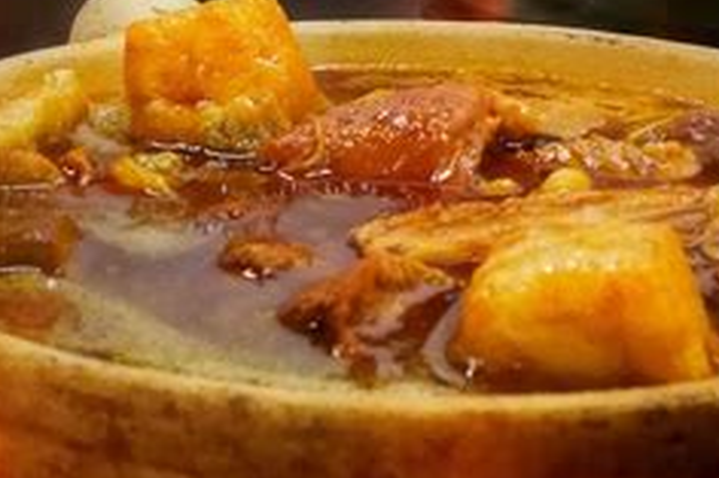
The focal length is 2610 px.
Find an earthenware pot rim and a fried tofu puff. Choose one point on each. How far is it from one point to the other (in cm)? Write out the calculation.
Earthenware pot rim: at (403, 394), depth: about 47.7 cm
Fried tofu puff: at (586, 309), depth: about 48.6 cm
Offset across the image: about 3.7 cm
Depth offset = 48.6 - 47.7 = 0.9 cm
Total distance = sqrt(offset across the image^2 + depth offset^2) = sqrt(3.7^2 + 0.9^2) = 3.8 cm
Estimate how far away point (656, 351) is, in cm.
48.8
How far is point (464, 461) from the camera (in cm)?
46.0
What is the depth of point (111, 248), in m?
0.56
